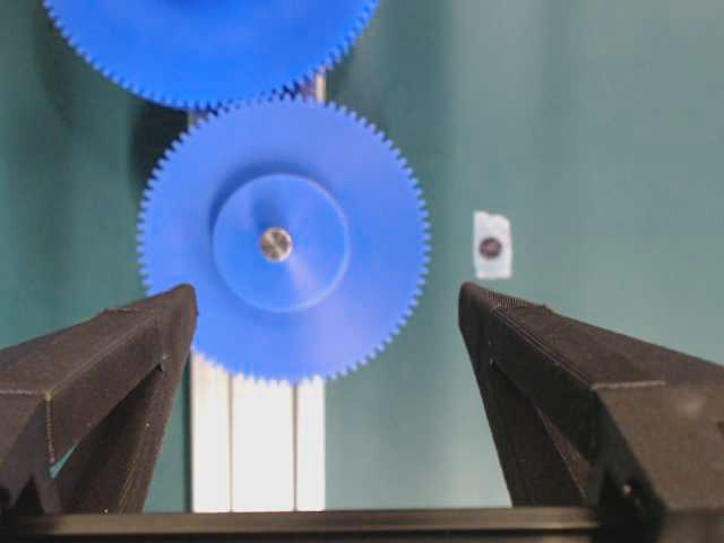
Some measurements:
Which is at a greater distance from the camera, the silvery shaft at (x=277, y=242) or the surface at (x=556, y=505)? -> The silvery shaft at (x=277, y=242).
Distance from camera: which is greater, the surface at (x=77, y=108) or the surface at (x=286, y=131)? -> The surface at (x=77, y=108).
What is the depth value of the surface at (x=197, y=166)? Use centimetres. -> 30.5 cm.
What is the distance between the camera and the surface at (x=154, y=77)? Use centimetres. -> 31.3 cm.
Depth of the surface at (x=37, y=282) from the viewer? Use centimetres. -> 36.4 cm.
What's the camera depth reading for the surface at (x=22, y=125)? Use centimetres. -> 36.1 cm.
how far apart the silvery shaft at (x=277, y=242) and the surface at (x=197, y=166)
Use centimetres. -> 5.5 cm.
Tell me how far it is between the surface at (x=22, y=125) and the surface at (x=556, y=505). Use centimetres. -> 33.1 cm.
